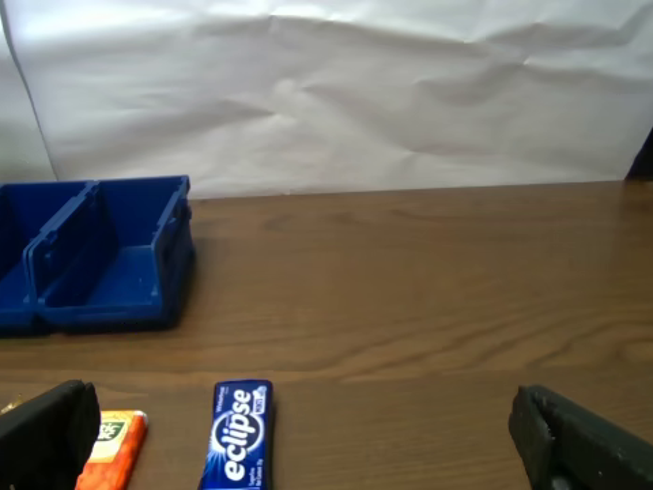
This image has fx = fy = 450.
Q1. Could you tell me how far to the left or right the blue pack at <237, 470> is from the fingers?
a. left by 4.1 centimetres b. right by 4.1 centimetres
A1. a.

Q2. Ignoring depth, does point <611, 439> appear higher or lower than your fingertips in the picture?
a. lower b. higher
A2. a.

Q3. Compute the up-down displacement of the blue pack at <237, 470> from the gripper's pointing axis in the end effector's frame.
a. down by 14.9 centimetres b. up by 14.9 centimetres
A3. a.

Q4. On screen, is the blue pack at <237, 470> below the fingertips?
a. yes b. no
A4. a.

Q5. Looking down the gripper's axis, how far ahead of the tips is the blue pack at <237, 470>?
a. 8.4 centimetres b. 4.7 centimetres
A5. a.

